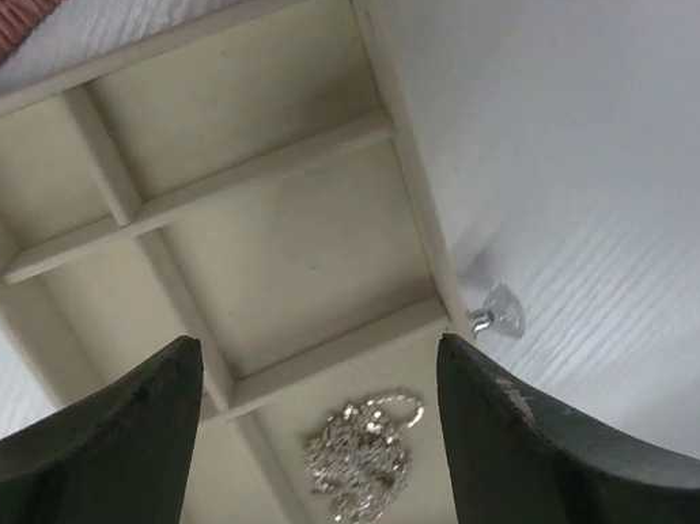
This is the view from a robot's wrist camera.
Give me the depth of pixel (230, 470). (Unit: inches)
~8.9 inches
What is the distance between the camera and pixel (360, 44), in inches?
~6.5 inches
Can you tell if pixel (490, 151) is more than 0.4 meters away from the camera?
No
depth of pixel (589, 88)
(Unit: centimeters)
~17.9 centimeters
